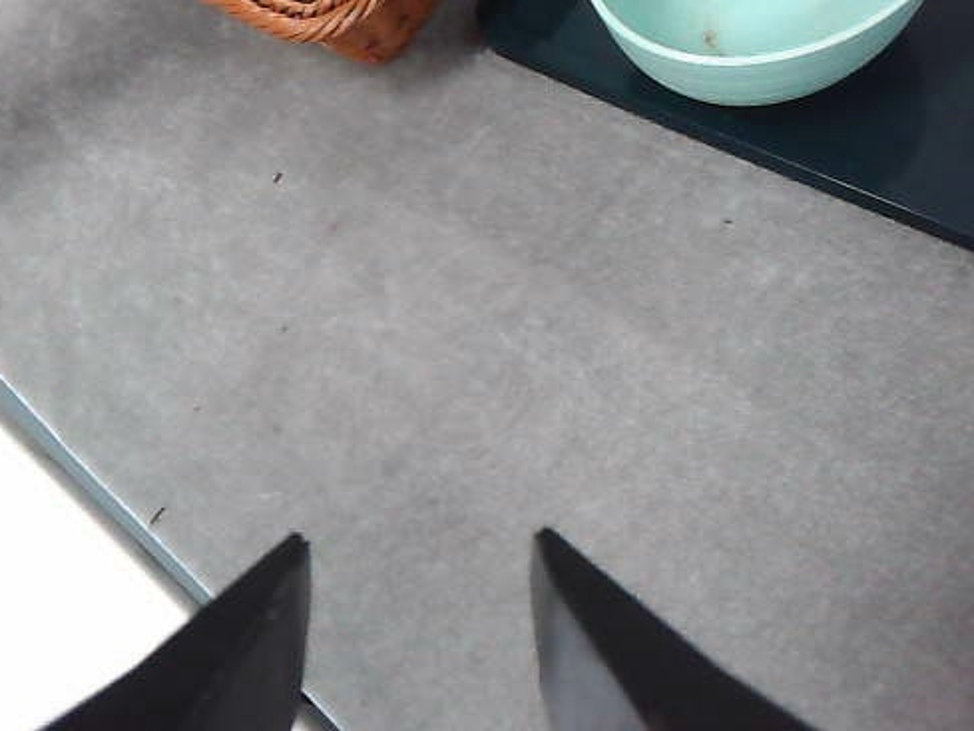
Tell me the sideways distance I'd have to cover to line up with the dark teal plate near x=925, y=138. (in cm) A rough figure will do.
right: 17 cm
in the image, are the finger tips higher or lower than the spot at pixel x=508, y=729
higher
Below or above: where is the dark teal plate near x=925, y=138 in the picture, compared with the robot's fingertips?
above
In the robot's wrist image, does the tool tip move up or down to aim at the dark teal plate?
up
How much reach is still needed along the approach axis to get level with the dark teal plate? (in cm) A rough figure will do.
21 cm
